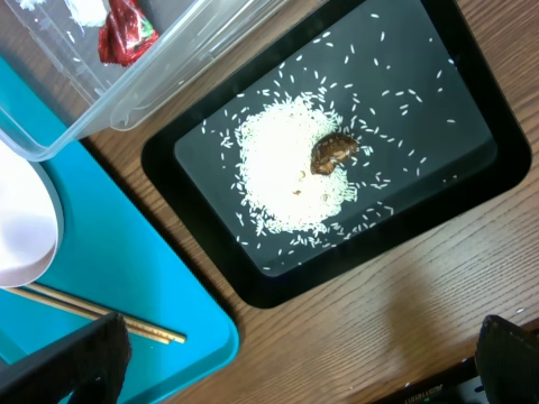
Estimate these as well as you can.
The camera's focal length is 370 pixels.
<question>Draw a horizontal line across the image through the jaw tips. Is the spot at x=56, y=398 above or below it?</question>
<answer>below</answer>
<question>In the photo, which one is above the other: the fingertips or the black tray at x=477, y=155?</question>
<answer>the black tray at x=477, y=155</answer>
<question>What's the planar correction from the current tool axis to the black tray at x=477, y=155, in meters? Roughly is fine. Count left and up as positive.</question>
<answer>(-0.15, -0.02)</answer>
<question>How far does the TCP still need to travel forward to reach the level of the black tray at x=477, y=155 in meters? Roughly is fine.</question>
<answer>0.22</answer>
